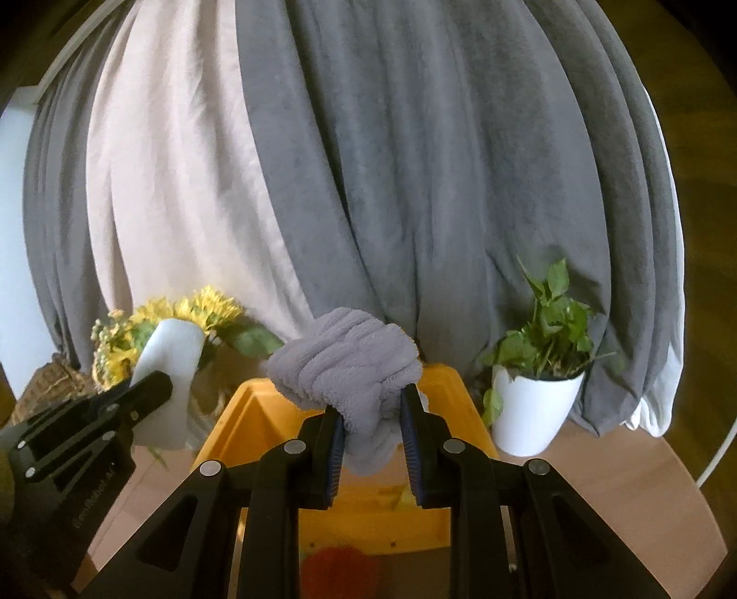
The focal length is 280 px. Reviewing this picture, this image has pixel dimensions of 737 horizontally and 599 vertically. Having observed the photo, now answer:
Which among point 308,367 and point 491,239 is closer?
point 308,367

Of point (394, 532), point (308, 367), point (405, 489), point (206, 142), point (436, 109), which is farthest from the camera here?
point (206, 142)

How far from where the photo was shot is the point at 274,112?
33.9 centimetres

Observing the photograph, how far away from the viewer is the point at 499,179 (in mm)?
373

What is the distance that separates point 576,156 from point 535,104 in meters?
0.091

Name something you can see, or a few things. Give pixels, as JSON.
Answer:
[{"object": "wooden table", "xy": [599, 484]}, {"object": "bunched lavender fleece cloth", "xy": [350, 373]}]

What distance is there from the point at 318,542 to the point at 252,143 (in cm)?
61.6

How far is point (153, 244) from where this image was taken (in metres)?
0.401

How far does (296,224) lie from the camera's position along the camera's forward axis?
40.9 centimetres

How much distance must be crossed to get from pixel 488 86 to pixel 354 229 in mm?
322

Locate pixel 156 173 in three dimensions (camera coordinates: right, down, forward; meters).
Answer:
(-0.398, -0.264, 0.358)

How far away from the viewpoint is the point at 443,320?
1.394 feet

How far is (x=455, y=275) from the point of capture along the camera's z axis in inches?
14.85

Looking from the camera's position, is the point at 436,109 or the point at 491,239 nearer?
the point at 436,109

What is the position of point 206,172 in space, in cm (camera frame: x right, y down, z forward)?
(-26.6, -23.1, 35.5)

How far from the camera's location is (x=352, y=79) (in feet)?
0.975

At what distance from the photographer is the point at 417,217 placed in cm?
41.8

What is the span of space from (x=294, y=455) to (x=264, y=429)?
0.341 meters
